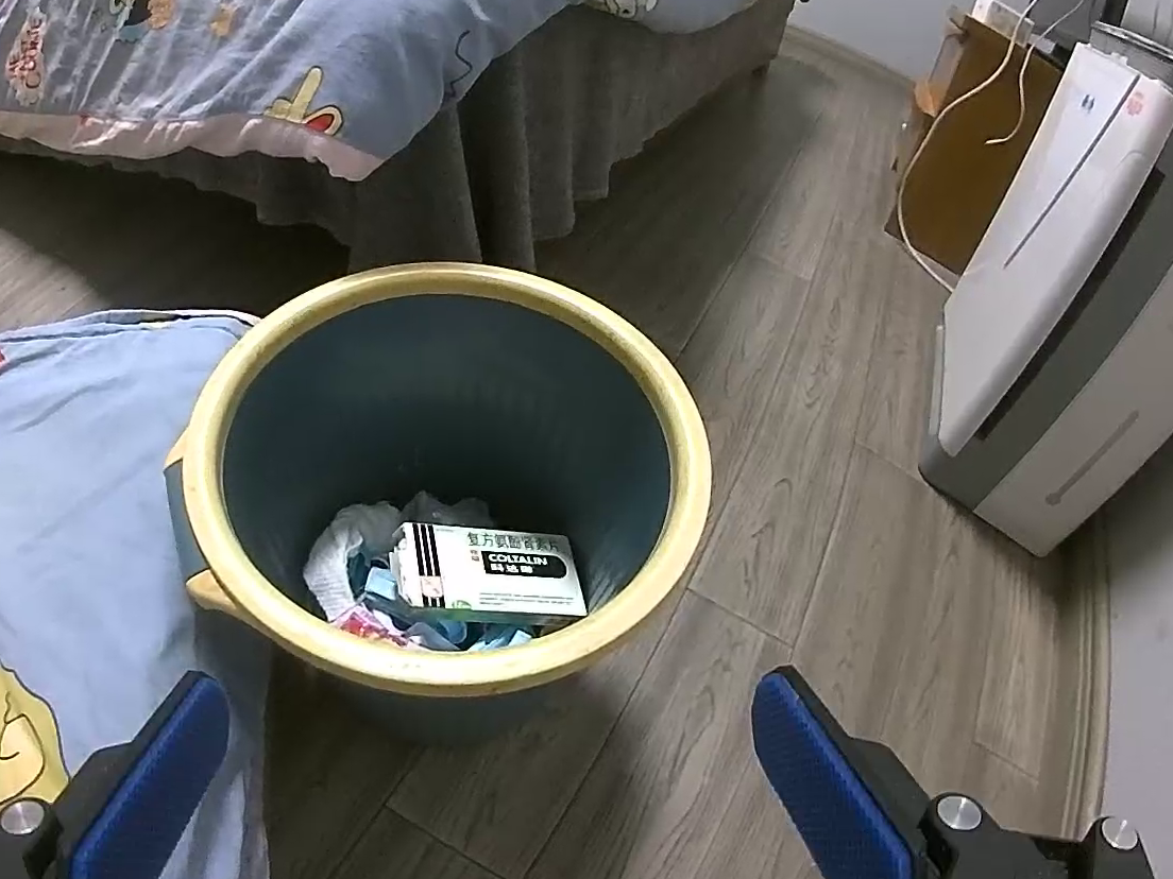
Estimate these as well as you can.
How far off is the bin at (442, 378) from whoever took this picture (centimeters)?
42.9 centimeters
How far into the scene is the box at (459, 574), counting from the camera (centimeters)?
43.6 centimeters
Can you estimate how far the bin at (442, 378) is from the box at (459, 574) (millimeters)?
132 millimeters
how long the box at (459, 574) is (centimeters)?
13.5 centimeters
